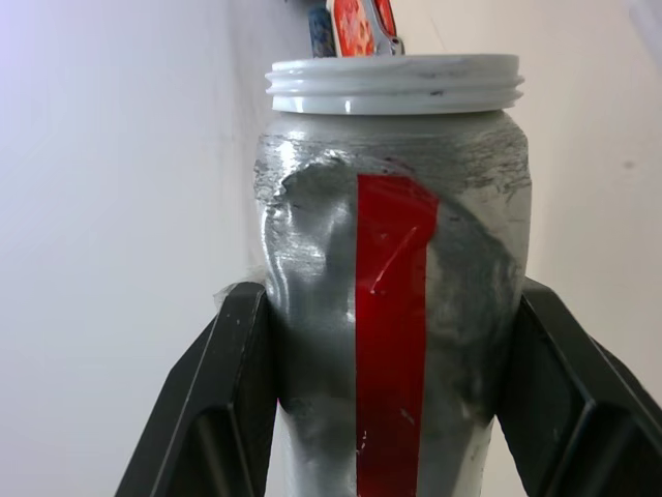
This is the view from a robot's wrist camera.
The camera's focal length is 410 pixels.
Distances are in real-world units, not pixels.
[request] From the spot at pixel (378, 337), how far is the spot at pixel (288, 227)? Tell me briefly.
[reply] Roughly 0.023 m in a straight line.
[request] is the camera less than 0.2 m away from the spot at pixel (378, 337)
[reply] yes
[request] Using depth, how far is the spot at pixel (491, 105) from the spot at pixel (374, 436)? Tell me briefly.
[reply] Somewhere around 0.059 m.
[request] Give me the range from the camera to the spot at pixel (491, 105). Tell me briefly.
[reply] I'd say 0.062 m.
